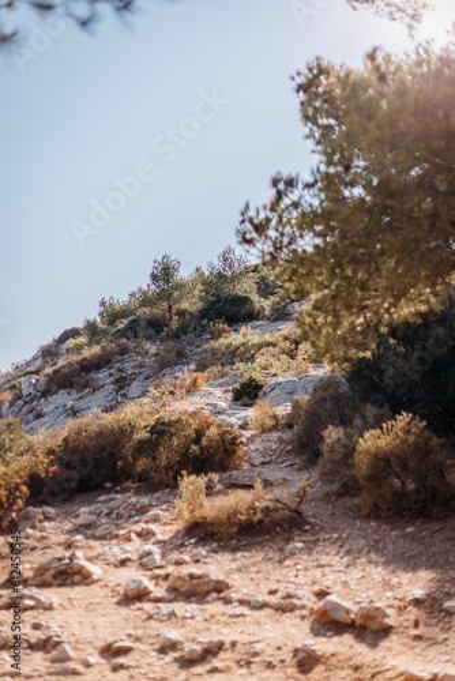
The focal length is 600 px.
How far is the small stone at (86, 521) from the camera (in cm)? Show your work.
Edges: (75, 520), (97, 520)
Actual span: about 30.7 cm
Span in pixels = 97 - 75 = 22 px
Depth = focal length * actual span / span in pixels = 600 * 30.7 / 22 = 837.3 cm
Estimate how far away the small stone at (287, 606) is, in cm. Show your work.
Edges: (272, 605), (299, 606)
Actual span: about 22.1 cm
Span in pixels = sqrt((299 - 272)^2 + (606 - 605)^2) = 27 px
Depth = focal length * actual span / span in pixels = 600 * 22.1 / 27 = 491.1 cm
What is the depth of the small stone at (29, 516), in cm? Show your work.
Edges: (18, 515), (38, 515)
Actual span: about 28.2 cm
Span in pixels = 38 - 18 = 20 px
Depth = focal length * actual span / span in pixels = 600 * 28.2 / 20 = 846.0 cm
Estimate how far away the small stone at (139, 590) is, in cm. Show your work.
Edges: (123, 589), (153, 589)
Actual span: about 28.0 cm
Span in pixels = 153 - 123 = 30 px
Depth = focal length * actual span / span in pixels = 600 * 28.0 / 30 = 560.0 cm
